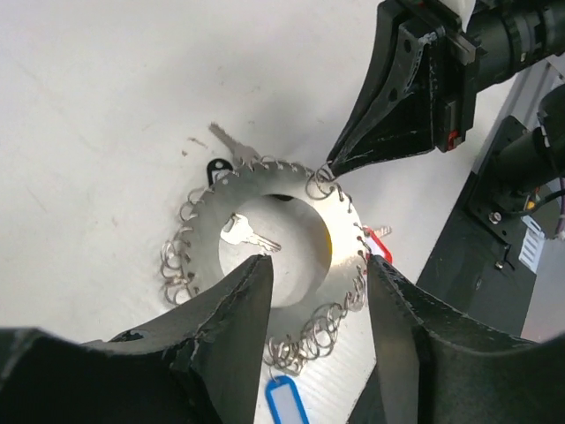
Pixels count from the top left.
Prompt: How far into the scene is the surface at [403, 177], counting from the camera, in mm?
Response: 395

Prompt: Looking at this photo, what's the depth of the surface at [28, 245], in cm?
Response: 27.1

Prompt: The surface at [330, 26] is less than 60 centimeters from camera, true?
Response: yes

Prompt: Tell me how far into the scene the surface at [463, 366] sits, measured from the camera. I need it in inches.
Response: 1.9

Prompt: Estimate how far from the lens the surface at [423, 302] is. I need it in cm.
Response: 9.2

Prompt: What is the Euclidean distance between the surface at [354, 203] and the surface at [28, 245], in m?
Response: 0.257

